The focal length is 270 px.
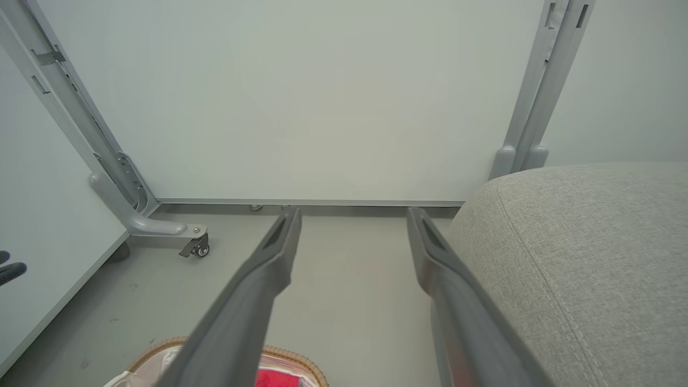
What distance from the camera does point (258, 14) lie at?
46.4 cm

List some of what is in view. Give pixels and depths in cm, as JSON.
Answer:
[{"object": "basket", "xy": [166, 343], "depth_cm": 37.2}, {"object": "seat", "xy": [580, 258], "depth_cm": 21.5}]

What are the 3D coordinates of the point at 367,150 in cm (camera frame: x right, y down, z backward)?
(5.6, -10.0, -60.9)

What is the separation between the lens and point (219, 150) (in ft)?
2.139

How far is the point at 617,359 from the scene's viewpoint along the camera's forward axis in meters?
0.160

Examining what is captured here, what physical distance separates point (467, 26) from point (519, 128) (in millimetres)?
236

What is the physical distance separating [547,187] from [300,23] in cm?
46.2

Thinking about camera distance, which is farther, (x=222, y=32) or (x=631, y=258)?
(x=222, y=32)

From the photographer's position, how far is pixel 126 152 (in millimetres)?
685

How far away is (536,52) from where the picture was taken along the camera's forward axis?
1.499 ft

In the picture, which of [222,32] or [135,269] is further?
[135,269]

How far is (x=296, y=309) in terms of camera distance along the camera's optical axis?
55.7cm

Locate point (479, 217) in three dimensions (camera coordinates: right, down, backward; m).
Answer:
(0.165, 0.029, -0.318)

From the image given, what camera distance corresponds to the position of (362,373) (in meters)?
0.453

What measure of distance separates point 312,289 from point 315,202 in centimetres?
23.3

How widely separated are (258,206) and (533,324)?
75.6 centimetres

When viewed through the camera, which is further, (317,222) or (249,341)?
(317,222)

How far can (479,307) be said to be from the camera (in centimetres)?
6.5
